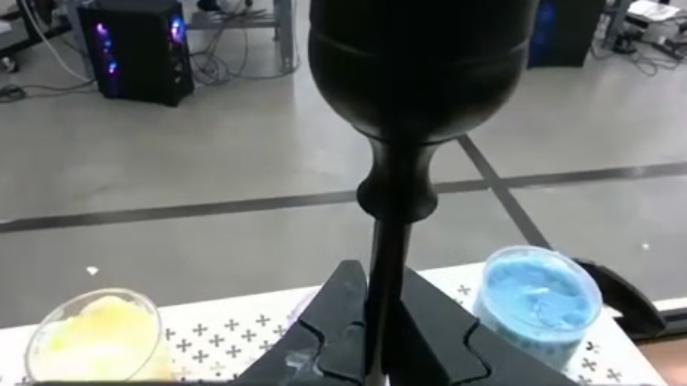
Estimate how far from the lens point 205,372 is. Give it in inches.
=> 8.7 inches
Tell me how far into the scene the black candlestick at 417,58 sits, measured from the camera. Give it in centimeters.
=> 6.3 centimeters
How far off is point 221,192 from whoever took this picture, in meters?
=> 1.982 meters
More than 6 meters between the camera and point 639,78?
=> No
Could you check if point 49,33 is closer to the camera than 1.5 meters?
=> No
